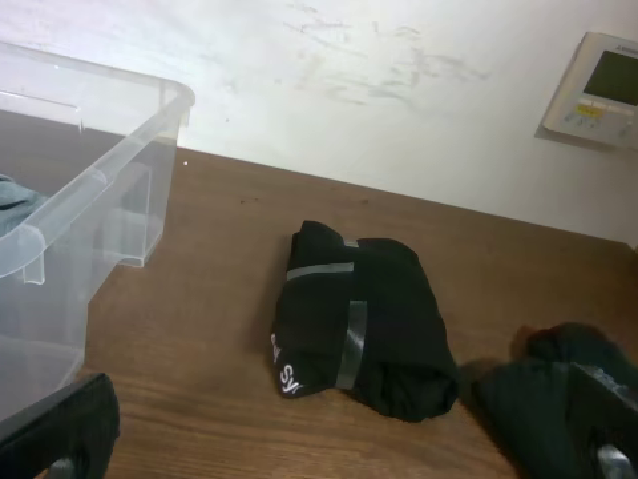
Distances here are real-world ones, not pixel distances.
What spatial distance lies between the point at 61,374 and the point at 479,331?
0.336 meters

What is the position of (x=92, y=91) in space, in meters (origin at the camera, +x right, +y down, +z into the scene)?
(-0.195, -0.127, 0.369)

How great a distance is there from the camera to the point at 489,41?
528 mm

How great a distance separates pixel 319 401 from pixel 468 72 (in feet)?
1.484

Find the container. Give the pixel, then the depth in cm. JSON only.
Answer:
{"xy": [33, 253], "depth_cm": 17.1}

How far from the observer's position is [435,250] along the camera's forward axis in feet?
1.698

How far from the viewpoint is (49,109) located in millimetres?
381

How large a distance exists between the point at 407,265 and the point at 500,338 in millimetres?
120

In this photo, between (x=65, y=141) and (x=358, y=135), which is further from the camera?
(x=358, y=135)

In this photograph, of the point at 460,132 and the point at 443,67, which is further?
the point at 460,132

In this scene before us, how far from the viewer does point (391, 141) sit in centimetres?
59.5

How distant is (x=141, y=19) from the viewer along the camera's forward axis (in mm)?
515

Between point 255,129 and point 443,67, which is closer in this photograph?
point 443,67

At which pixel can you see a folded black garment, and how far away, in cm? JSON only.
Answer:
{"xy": [364, 331], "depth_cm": 28.8}

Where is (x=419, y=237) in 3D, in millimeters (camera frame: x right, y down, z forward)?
(126, -2, 539)

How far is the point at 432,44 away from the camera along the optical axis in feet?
1.738

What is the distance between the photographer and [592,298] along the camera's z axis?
509 mm

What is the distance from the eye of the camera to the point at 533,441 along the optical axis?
27.5cm

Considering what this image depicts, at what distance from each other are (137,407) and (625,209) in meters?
0.716
